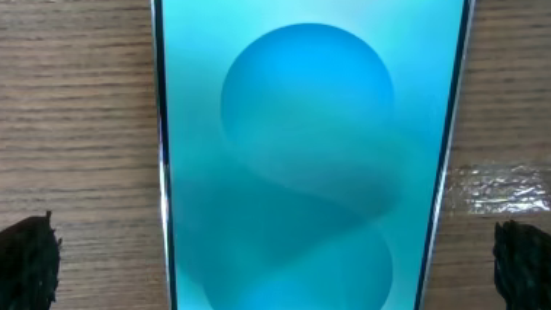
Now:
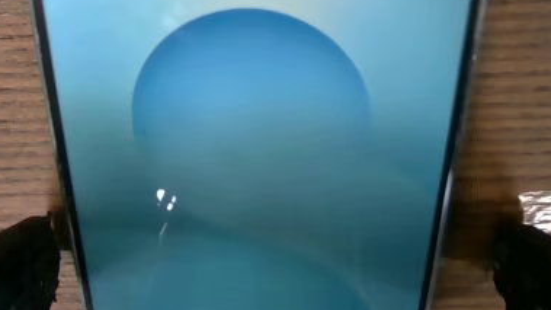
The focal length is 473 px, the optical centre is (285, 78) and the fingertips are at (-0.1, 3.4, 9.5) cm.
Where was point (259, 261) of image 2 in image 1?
[308, 213]
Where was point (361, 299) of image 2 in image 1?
[383, 241]
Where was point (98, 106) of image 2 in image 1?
[196, 94]
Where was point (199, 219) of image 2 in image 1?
[265, 179]
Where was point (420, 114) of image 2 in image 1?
[427, 99]
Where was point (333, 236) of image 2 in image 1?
[362, 192]
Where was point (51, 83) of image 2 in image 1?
[162, 78]
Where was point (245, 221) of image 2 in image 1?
[299, 181]
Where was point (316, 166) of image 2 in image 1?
[353, 139]
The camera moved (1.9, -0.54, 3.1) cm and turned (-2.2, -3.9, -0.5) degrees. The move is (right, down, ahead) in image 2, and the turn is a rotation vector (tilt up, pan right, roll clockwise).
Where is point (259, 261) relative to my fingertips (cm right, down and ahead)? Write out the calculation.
In image 1: (308, 213)
Lens distortion: small
Corrected for the turn = (308, 213) rotated by (2.2, 3.9, 0.5) degrees = (339, 195)
Shift in x = 339 − 259 = 80 px
Pixels from centre = 339 − 285 = 54 px
Depth = (focal length × move right − pixels from centre × move ahead) ÷ shift = (473 × 1.9 − 54 × 3.1) ÷ 80 = (898.7 − 167.4) ÷ 80 = 731.3 ÷ 80 = 9.1 cm
Right of the camera = (x − centre x) × depth ÷ focal length = (259 − 285) × 9.1 ÷ 473 = -0.5 cm
Down from the camera = (y − centre y) × depth ÷ focal length = (261 − 78) × 9.1 ÷ 473 = 3.5 cm
From the fingertips = (right, down, depth) − fingertips = (-0.5, 3.5, 9.1) − (-0.1, 3.4, 9.5) = (-0.4, 0.1, -0.4) cm
Is that point where the fingertips would close? yes
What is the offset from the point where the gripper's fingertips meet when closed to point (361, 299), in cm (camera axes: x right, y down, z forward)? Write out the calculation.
In image 1: (383, 241)
Lens distortion: small
Corrected for the turn = (383, 241) rotated by (2.2, 3.9, 0.5) degrees = (414, 224)
Shift in y = 224 − 299 = -75 px
Pixels from centre = 224 − 78 = 146 px
Depth = (focal length × move down − pixels from centre × move ahead) ÷ shift = (473 × (-0.54) − 146 × 3.1) ÷ (-75) = (-255.42 − 452.6) ÷ (-75) = -708.02 ÷ (-75) = 9.4 cm
Right of the camera = (x − centre x) × depth ÷ focal length = (361 − 285) × 9.4 ÷ 473 = 1.5 cm
Down from the camera = (y − centre y) × depth ÷ focal length = (299 − 78) × 9.4 ÷ 473 = 4.4 cm
From the fingertips = (right, down, depth) − fingertips = (1.5, 4.4, 9.4) − (-0.1, 3.4, 9.5) = (1.6, 1.0, -0.1) cm
Is that point where the fingertips would close? yes
